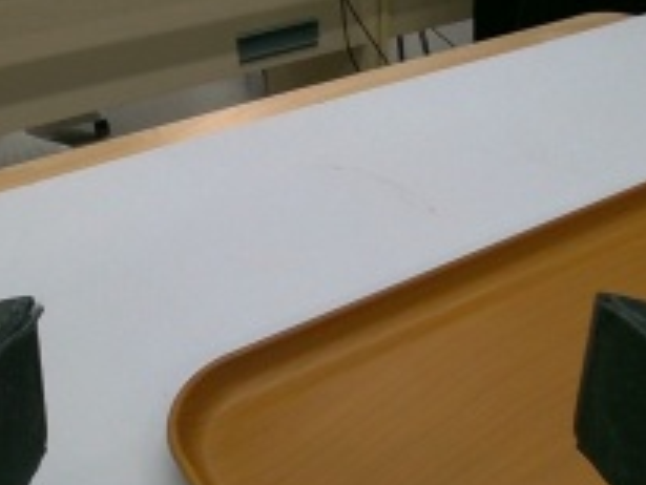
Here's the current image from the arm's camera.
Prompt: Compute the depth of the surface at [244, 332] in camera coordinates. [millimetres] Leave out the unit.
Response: 258

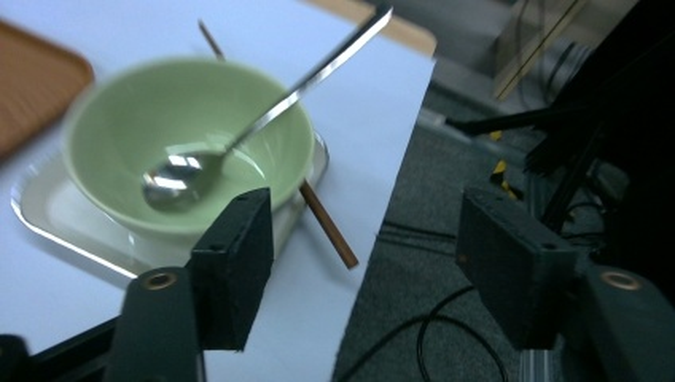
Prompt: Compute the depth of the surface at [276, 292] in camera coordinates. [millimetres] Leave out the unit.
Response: 207

